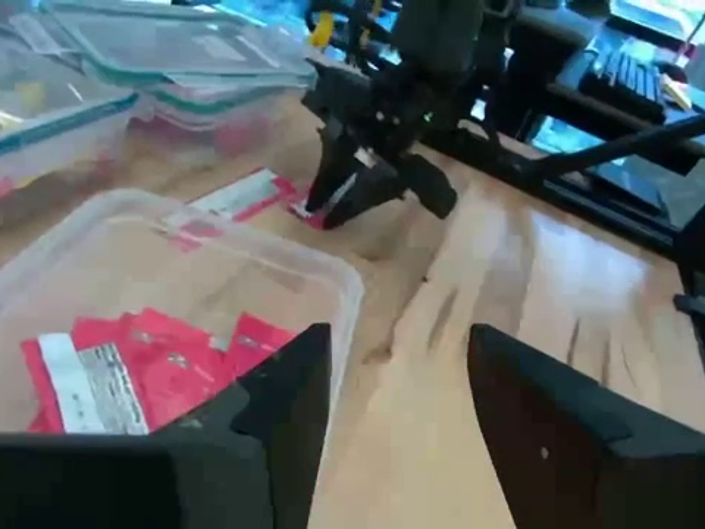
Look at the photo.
What is the depth value of point (686, 376) in centimetres? Digits only.
=> 45.6
Is point (519, 259) farther from the camera than point (159, 385), or is it the other way around?
=> point (519, 259)
Estimate how far from the lens point (160, 447) is. Use centimetres. Digits only.
=> 3.4
How far away does point (616, 83) sit from the point where this was shot in centimetres? Digits only.
=> 90.6
